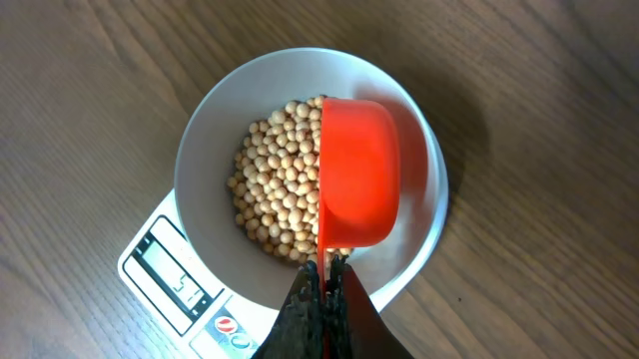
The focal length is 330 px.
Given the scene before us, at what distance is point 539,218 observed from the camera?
204mm

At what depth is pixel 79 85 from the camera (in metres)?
0.263

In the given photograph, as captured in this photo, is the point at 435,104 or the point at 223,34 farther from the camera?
the point at 223,34

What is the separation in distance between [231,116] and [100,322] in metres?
0.205

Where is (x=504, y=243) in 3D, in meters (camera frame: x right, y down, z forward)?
(0.121, 0.042, 0.206)

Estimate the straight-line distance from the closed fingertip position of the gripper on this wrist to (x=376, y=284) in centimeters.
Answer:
5.2

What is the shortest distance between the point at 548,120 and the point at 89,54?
0.347 m

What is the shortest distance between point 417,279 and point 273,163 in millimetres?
124

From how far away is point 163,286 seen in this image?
0.223 m

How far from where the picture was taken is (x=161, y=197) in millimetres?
246

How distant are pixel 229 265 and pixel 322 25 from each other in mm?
178

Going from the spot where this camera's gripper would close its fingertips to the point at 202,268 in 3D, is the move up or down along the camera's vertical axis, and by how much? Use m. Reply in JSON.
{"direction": "down", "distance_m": 0.026}

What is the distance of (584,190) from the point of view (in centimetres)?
20.1

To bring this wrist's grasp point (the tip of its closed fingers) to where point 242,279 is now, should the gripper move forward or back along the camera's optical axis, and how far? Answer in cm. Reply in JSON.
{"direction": "forward", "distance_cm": 5.7}

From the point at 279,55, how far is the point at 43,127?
241 millimetres

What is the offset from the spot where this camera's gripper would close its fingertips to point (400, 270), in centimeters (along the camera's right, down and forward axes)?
(3.5, 0.4, 3.9)

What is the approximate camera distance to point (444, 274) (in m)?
0.211

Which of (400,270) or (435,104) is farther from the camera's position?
(435,104)

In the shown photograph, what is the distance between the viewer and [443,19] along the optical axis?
221mm

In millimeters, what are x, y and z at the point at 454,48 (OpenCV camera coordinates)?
(94, -88, 219)

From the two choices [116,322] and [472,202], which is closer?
[472,202]

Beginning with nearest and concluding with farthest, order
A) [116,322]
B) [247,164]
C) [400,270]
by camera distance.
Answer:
1. [400,270]
2. [247,164]
3. [116,322]

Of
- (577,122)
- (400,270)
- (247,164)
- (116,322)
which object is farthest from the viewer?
(116,322)

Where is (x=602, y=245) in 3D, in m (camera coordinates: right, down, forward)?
(0.176, 0.042, 0.198)

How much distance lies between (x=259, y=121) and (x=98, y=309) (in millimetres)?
201

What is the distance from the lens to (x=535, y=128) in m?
0.208

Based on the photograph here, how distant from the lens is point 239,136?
18.3 cm
